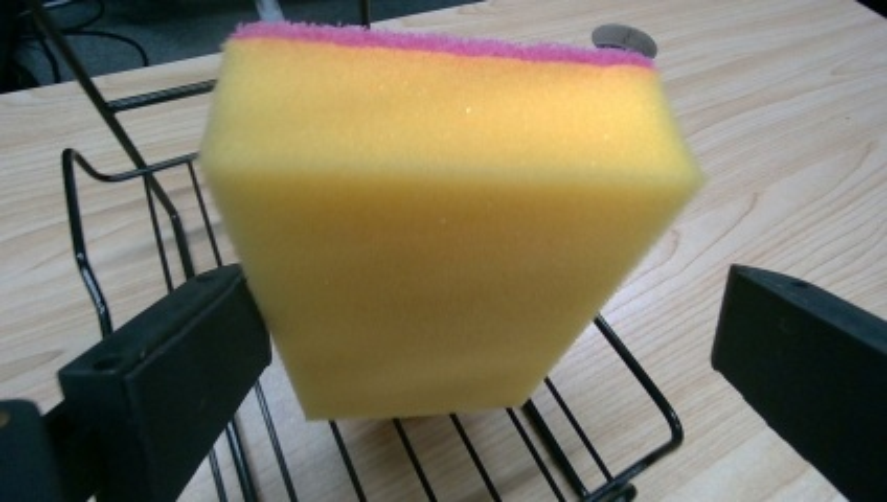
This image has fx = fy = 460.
From the image, the width of the sponge at pixel (455, 176) is estimated at 0.066 m.
Of the sponge at pixel (455, 176) and the rack at pixel (256, 469), the more distant from the viewpoint is the rack.
Taking depth into account, the rack at pixel (256, 469) and the sponge at pixel (455, 176) are 0.153 m apart.
